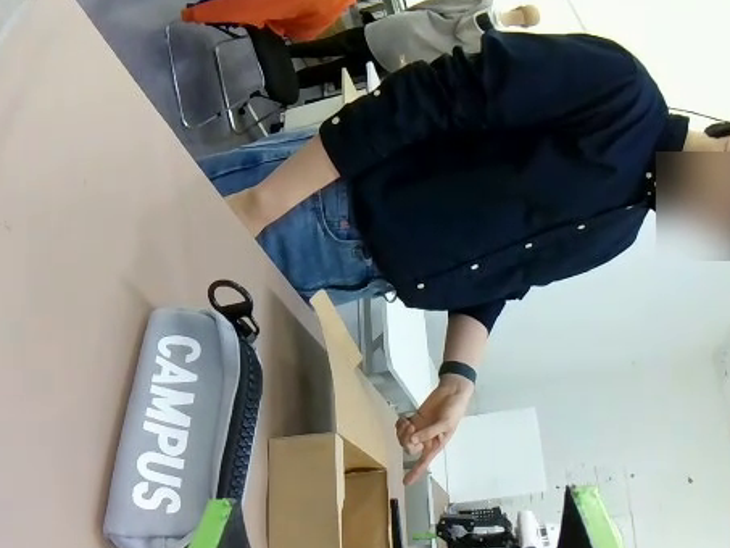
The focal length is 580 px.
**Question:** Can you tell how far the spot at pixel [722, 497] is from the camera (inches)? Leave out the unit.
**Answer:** 114.7

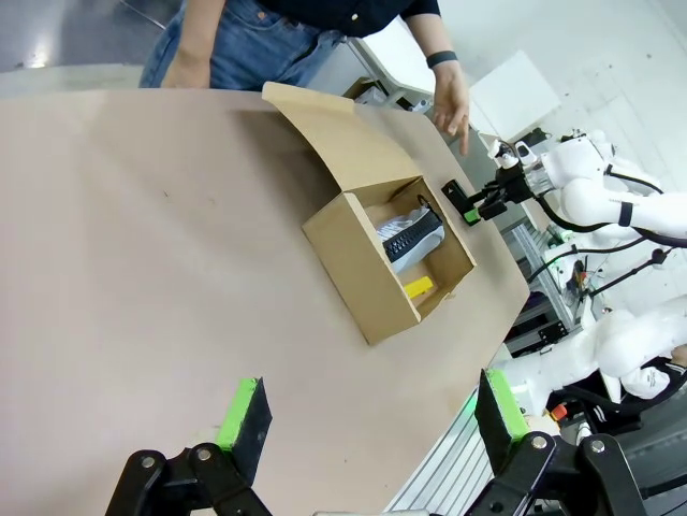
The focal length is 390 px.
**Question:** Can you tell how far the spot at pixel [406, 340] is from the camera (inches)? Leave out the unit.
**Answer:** 21.7

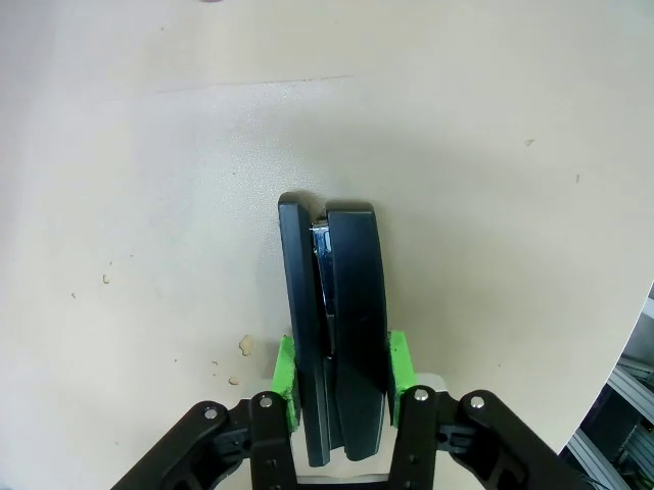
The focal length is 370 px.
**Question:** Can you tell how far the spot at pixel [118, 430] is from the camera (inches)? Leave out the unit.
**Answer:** 7.3

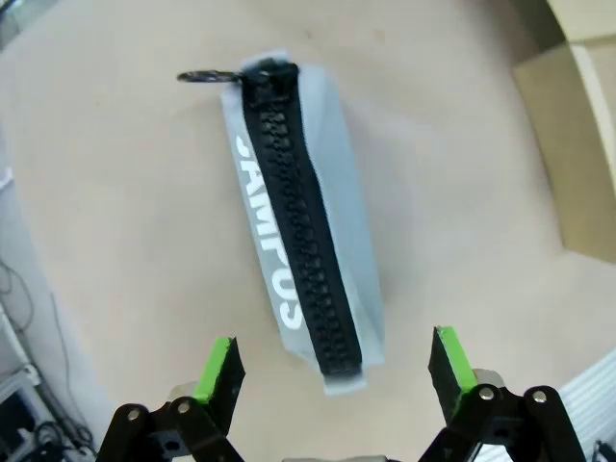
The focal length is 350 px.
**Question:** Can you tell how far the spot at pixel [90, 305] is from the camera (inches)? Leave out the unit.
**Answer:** 11.1

